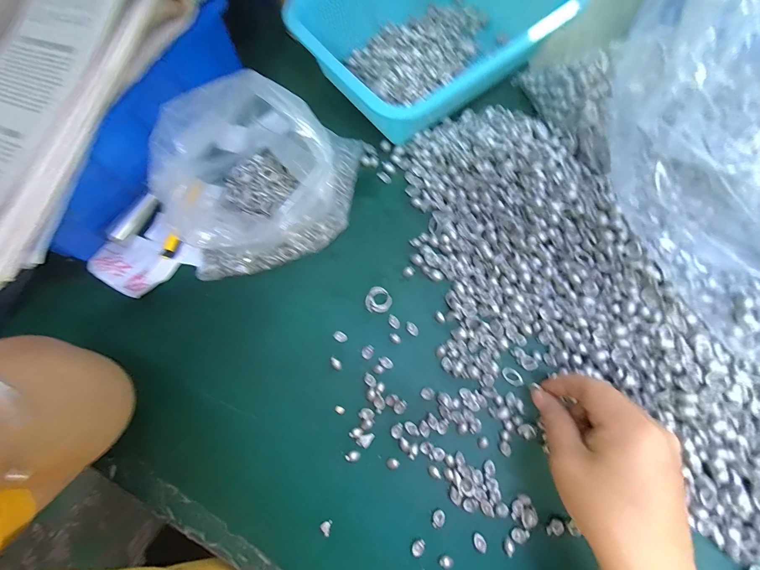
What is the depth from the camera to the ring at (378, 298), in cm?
29.8
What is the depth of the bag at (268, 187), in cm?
29.0
